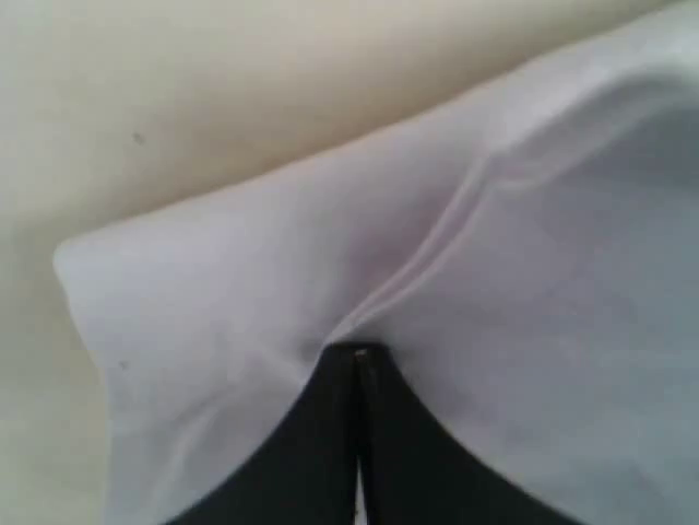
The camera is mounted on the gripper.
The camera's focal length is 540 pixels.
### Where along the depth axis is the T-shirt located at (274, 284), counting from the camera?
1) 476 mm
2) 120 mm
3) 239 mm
2)

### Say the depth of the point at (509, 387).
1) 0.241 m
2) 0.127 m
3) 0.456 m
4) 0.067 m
2)

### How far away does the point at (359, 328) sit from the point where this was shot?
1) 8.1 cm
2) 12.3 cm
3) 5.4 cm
2)

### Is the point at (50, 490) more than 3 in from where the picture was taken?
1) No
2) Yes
2)

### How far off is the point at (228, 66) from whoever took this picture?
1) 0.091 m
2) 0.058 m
1)

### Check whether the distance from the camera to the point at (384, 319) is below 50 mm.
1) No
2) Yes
1)

